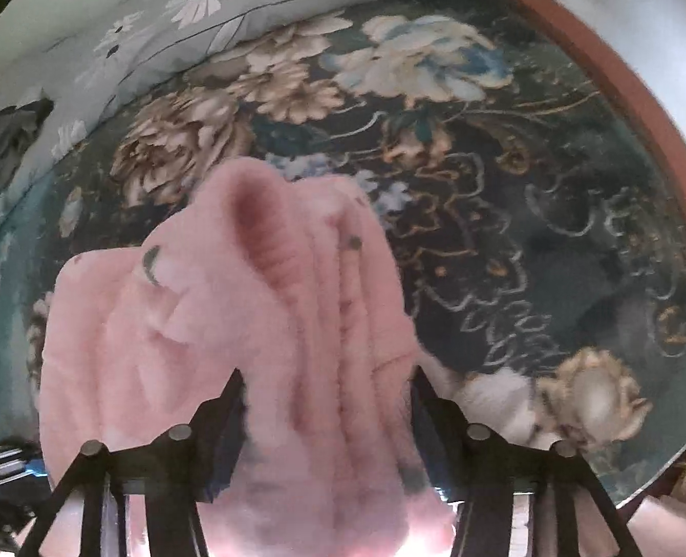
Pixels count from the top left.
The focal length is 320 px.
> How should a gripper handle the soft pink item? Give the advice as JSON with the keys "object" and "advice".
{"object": "folded pink cloth", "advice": "Pinch the raised folds gently but securely between the fingers, then lift slowly so the fabric doesn't slip or unfold."}
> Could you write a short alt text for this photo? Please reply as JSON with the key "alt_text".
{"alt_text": "A folded, fuzzy pink cloth between two dark gripper fingers, over a dark surface patterned with flowers."}
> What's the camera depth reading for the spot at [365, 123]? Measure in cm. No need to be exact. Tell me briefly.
Somewhere near 26 cm.
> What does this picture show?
A gripper's two dark fingers are on either side of a bunched, fluffy pink cloth resting on a dark surface decorated with flowers.
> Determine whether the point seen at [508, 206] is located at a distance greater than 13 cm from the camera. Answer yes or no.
Yes.
